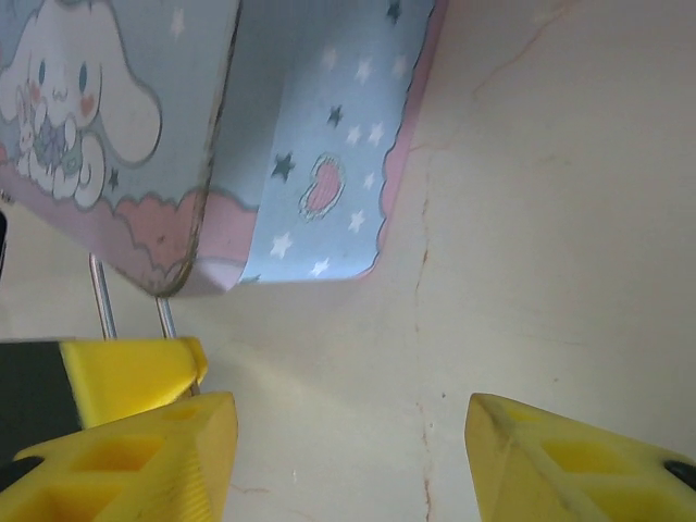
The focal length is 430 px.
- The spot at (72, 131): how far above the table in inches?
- 3 inches
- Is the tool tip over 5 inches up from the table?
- no
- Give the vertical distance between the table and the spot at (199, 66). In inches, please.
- 3 inches
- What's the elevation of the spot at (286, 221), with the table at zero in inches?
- 2 inches
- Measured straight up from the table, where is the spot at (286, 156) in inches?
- 2 inches
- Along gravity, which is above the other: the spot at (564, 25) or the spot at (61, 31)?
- the spot at (61, 31)
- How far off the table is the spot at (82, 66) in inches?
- 3 inches
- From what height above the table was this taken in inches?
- 5 inches
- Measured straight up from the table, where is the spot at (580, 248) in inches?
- 0 inches
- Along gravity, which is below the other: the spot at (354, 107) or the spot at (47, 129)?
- the spot at (354, 107)
